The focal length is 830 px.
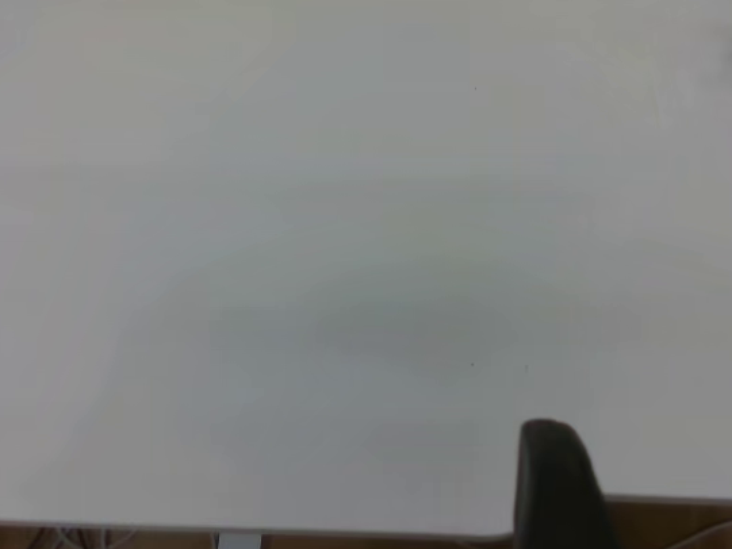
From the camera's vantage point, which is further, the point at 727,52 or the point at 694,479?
the point at 727,52

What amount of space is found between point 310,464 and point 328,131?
228 mm

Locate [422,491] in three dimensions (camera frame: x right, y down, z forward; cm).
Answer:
(3.2, 12.1, 45.9)

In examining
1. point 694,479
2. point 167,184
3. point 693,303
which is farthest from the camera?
point 167,184

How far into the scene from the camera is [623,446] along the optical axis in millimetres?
466

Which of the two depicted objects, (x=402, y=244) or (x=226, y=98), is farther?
(x=226, y=98)

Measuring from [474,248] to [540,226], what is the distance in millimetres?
46

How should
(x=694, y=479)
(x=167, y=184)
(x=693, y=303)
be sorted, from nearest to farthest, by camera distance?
(x=694, y=479) < (x=693, y=303) < (x=167, y=184)

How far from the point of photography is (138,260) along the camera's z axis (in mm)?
529

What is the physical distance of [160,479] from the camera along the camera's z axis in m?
0.468

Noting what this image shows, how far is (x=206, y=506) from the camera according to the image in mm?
460

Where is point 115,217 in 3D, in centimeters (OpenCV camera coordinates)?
(-16.1, -3.7, 54.3)

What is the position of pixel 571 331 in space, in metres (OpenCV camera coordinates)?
(0.125, 0.035, 0.499)

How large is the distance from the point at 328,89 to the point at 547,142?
15.6 cm

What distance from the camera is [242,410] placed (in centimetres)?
48.4

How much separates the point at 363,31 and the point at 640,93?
0.201 m

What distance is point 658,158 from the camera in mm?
550

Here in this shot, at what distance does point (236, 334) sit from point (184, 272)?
5.5cm

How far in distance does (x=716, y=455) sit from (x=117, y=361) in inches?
13.80

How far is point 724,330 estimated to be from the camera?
49.6cm

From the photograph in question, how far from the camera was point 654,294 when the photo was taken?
50.8 cm

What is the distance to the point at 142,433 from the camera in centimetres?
48.0

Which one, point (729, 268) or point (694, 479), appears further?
point (729, 268)
